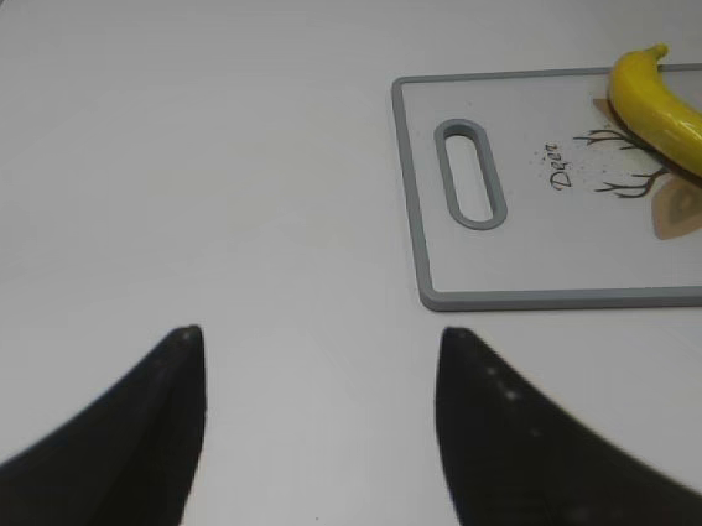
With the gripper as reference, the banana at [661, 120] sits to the right.
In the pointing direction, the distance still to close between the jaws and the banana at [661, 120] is 329 millimeters.
